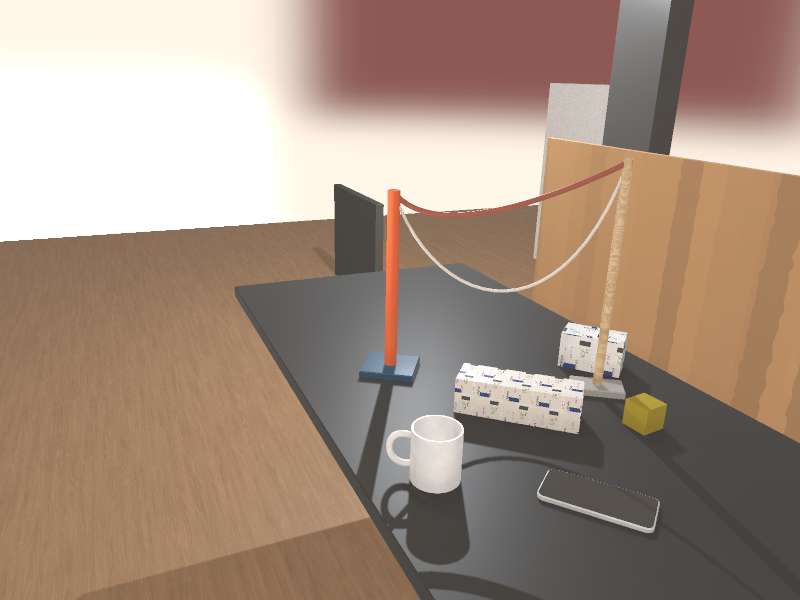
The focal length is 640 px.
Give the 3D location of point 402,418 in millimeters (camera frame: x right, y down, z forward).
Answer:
(4, 206, 1110)

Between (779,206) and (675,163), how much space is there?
30.2cm

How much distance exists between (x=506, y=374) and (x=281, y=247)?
372.7 cm

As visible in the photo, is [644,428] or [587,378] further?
[587,378]

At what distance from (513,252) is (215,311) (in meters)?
2.272

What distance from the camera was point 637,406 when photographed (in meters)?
1.079

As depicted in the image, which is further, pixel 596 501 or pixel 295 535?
pixel 295 535

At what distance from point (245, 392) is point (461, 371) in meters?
1.604

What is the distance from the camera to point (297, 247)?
15.356 feet

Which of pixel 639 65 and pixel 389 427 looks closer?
pixel 389 427

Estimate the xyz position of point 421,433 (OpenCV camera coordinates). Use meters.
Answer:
(0.032, 0.200, 0.956)

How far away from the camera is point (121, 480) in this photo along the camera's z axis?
198.5 cm

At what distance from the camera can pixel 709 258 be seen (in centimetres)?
154.2

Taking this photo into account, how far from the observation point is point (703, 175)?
1531 millimetres

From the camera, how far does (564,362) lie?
1.320m

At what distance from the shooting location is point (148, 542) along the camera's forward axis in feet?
5.669

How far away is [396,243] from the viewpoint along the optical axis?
1.193 metres
